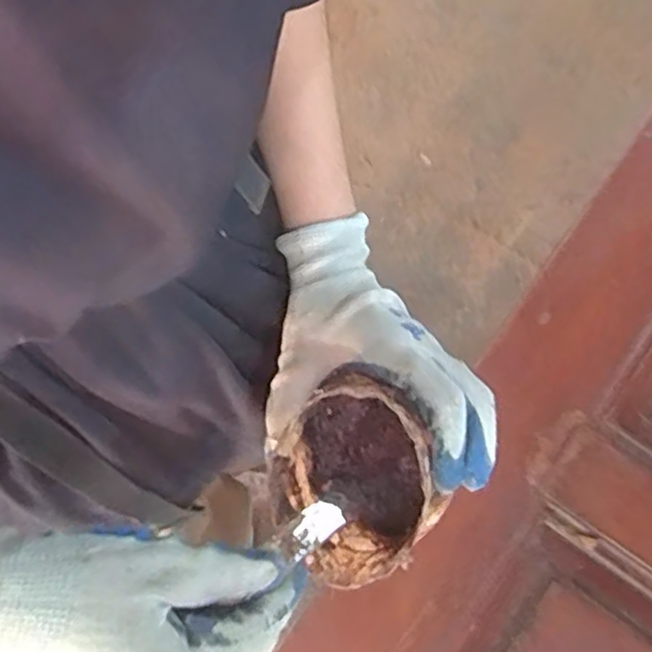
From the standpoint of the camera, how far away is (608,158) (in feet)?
4.415

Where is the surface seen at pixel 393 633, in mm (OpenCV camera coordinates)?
(46, 211, 466)

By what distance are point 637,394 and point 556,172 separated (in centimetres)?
96.3

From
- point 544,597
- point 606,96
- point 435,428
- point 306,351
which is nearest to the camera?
point 435,428

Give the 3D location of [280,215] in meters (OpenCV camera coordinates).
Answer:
(-0.026, -0.062, 0.380)

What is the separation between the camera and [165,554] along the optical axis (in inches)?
10.37

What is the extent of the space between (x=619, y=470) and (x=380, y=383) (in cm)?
23.6

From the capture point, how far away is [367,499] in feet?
1.269

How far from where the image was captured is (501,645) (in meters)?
0.464

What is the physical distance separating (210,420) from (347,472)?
8.5cm

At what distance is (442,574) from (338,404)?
0.177 metres

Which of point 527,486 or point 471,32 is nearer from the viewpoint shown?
point 527,486

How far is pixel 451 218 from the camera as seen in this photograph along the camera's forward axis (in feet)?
4.417

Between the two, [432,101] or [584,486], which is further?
[432,101]

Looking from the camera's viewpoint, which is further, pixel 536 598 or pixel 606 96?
pixel 606 96

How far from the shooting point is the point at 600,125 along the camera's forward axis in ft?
4.529

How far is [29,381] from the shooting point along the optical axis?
33.0 centimetres

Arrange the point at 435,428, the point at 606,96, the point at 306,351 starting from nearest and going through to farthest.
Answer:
the point at 435,428, the point at 306,351, the point at 606,96

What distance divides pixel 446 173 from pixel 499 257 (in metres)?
0.205

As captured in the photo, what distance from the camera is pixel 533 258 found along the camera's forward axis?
132.3 centimetres

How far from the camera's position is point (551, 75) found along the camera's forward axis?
1429mm

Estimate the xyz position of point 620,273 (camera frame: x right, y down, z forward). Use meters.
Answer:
(0.223, -0.040, 0.514)

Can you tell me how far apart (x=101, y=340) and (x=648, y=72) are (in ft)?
4.780
